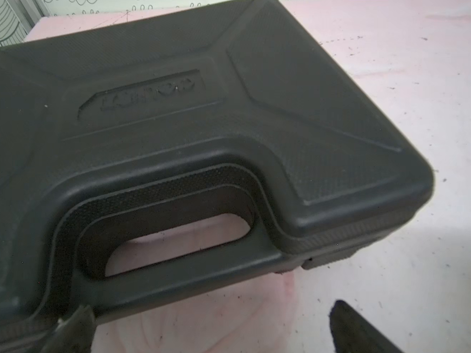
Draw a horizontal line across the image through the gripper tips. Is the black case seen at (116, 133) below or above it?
In the image, the black case seen at (116, 133) is above the gripper tips.
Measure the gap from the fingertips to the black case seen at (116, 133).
Something like 8.9 cm.
